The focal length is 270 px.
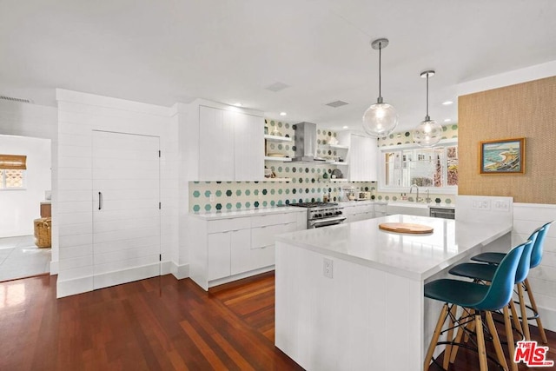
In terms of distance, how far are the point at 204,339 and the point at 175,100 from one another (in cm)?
291

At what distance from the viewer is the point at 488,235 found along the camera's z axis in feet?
6.89

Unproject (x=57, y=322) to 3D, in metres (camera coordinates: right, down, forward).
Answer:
(-2.16, 1.35, 2.64)

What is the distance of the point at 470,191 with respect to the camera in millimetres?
3018

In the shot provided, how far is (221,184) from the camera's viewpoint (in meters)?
4.17

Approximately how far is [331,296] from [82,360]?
6.52 ft

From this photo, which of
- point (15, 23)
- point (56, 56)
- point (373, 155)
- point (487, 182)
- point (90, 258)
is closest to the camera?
point (15, 23)

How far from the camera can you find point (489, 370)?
6.39 ft

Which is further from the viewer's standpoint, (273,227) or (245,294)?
(273,227)

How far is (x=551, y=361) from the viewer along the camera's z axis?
2033 mm

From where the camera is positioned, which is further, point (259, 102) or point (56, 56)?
point (259, 102)

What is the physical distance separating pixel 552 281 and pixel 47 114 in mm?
6342

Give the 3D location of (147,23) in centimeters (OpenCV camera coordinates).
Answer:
(-90, -112, 185)

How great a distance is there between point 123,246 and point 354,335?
130 inches

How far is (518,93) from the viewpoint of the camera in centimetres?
266

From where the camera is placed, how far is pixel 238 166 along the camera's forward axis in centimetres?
404

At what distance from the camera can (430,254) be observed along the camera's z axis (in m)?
1.60

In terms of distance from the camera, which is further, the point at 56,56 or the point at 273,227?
the point at 273,227

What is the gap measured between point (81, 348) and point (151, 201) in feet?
6.64

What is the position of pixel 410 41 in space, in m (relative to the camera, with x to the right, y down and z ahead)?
(1.02, -1.11, 2.07)

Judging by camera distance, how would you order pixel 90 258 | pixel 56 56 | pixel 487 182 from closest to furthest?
1. pixel 56 56
2. pixel 487 182
3. pixel 90 258

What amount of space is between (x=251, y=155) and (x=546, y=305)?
3.72 meters

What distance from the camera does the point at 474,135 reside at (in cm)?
296
